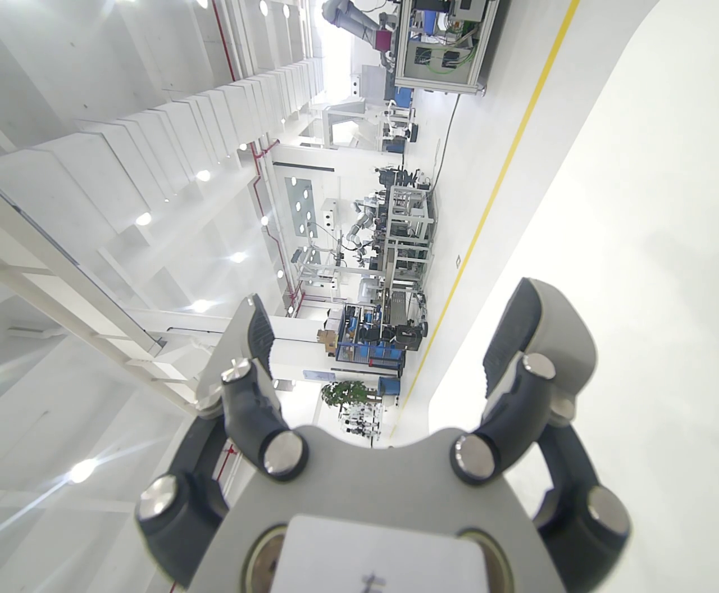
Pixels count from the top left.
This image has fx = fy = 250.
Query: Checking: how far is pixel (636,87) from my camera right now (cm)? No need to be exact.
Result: 23 centimetres
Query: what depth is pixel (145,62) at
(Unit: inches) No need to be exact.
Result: 126 inches
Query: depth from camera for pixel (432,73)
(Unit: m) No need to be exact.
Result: 2.57 metres
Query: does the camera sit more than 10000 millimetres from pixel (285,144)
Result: no
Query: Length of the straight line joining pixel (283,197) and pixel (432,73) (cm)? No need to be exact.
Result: 466 centimetres
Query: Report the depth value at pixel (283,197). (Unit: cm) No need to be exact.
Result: 619 centimetres
